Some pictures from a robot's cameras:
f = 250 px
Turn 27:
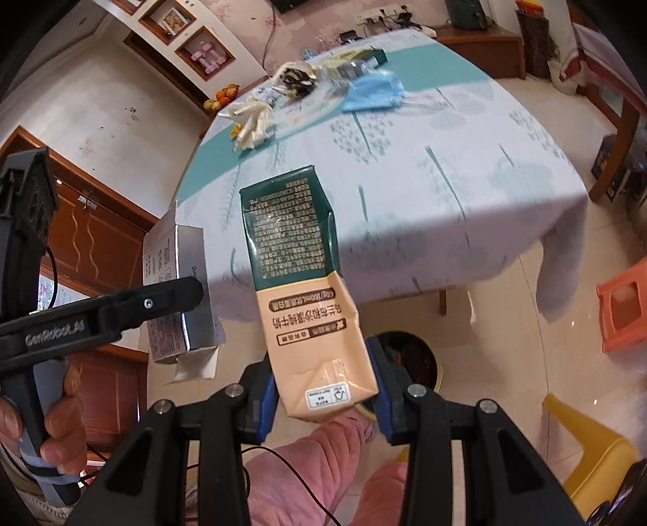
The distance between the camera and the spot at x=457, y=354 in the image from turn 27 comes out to 684 millimetres.
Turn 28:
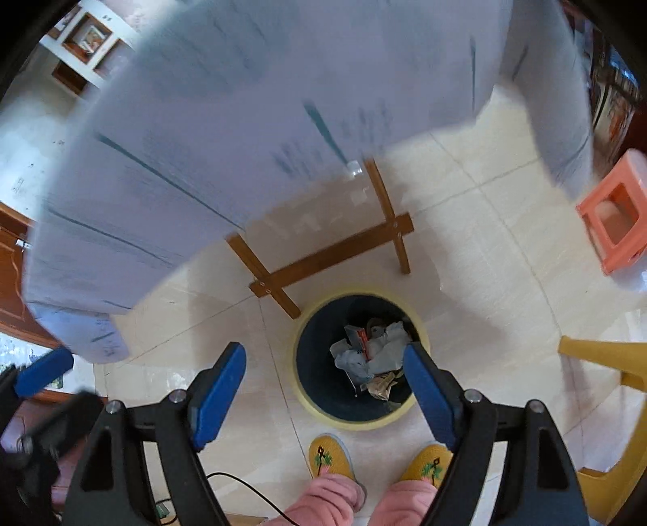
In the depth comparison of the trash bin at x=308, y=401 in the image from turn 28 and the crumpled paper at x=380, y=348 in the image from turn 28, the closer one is the trash bin.
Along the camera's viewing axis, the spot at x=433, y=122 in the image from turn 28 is 137 millimetres out.
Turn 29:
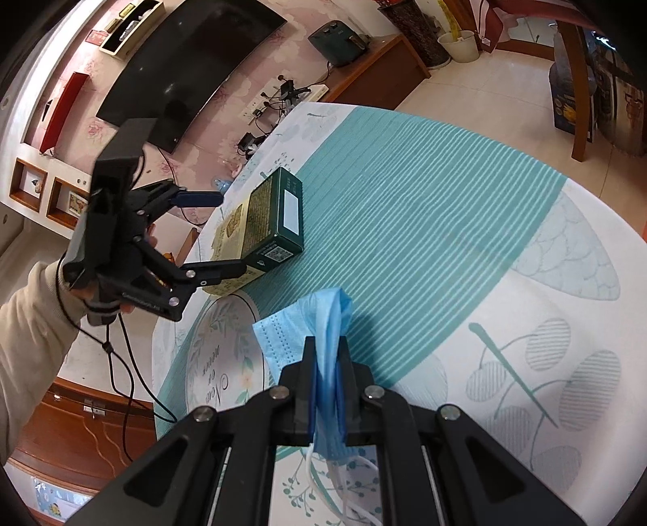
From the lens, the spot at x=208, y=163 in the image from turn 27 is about 464 millimetres away.
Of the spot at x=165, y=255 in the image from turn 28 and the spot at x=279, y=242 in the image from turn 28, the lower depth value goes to the spot at x=165, y=255 in the image from turn 28.
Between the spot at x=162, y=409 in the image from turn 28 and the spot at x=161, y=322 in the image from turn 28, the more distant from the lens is the spot at x=161, y=322 in the image from turn 28.
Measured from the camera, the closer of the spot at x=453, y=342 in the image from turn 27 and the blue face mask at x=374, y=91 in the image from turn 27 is the blue face mask at x=374, y=91 in the image from turn 27.
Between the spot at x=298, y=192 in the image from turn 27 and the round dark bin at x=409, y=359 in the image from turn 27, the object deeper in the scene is the round dark bin at x=409, y=359 in the image from turn 27.
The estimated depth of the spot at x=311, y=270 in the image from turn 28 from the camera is 565 millimetres.
